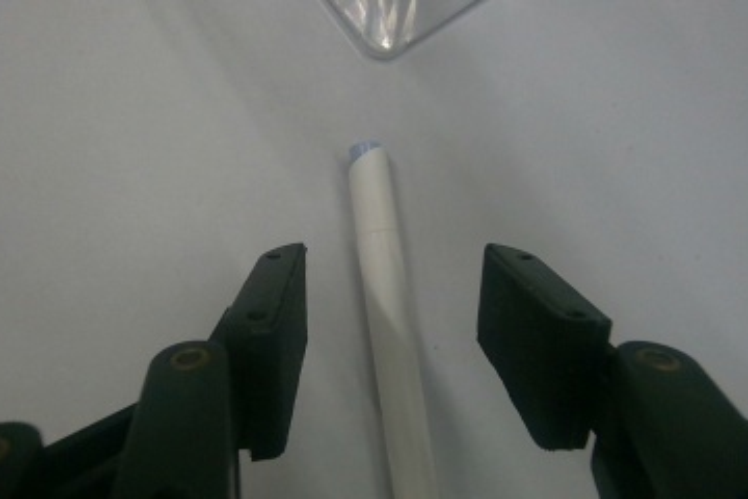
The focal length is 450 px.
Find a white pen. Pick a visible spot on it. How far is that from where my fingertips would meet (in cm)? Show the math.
Where the fingertips would meet: pixel (380, 275), depth ≈ 11.2 cm
White pen: pixel (379, 250), depth ≈ 13.5 cm
Forward = object depth - fingertip depth = 13.5 - 11.2 = 2.3 cm
Right of the fingertips ≈ 0.2 cm
Down from the fingertips ≈ -0.6 cm
Total distance = √(forward² + right² + down²) = √(2.3² + 0.2² + (-0.6)²) = 2.4 cm
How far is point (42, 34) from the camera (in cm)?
15.2
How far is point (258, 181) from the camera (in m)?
0.15
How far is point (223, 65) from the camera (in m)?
0.15
